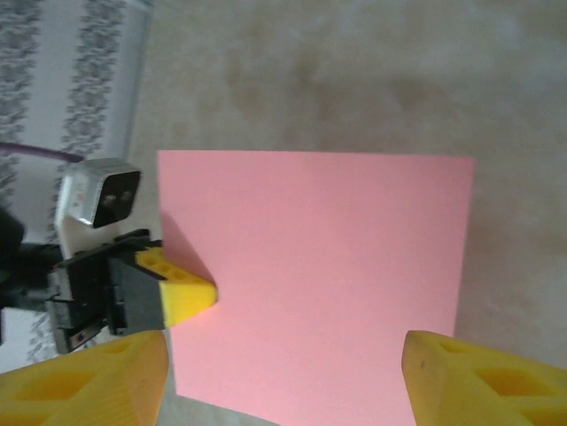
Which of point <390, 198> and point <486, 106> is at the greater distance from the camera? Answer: Point <486, 106>
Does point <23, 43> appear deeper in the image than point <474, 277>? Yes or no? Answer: Yes
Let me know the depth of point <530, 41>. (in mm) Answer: 208 millimetres
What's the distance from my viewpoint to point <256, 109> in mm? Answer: 400 millimetres
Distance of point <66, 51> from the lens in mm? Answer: 665 millimetres
